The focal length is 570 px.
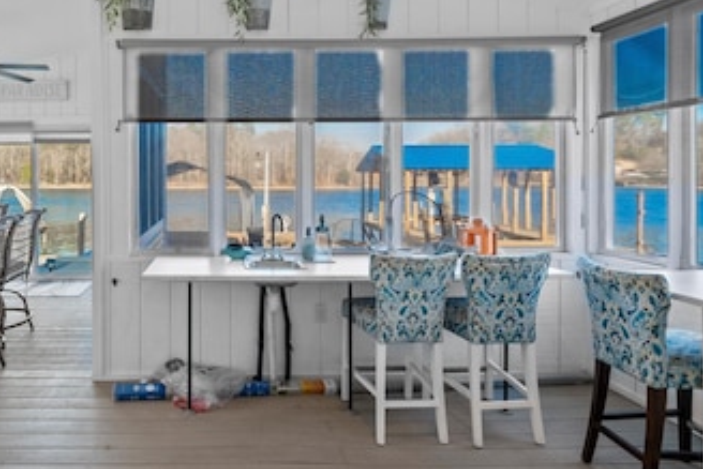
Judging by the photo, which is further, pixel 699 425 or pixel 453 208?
pixel 453 208

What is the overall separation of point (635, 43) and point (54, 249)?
20.1 ft

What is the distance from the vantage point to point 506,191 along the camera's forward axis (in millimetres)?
4271

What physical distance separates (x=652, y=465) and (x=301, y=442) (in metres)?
1.45

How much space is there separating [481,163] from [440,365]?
1.59 meters

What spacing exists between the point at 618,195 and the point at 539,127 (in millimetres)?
645

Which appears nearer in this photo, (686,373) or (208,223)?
(686,373)

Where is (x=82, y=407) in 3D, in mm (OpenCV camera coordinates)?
(-1540, 993, 3123)

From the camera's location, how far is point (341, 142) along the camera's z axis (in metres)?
3.92

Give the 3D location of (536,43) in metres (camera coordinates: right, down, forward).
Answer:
(1.17, -1.28, 4.04)

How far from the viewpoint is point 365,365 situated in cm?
390

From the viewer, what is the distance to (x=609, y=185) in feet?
13.7

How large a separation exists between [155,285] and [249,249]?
2.14ft

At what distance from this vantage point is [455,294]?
3683 millimetres

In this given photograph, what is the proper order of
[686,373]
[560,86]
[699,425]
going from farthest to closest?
[560,86] > [699,425] > [686,373]

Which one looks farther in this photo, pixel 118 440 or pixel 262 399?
pixel 262 399

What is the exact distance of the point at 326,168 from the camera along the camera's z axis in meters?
3.93

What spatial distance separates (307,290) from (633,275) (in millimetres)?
1811

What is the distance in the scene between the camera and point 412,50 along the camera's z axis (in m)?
3.86

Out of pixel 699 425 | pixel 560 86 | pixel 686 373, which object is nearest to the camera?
pixel 686 373

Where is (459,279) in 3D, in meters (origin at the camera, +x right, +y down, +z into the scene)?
(0.57, 0.24, 3.50)

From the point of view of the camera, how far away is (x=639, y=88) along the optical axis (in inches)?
150

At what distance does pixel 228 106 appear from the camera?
3597 mm
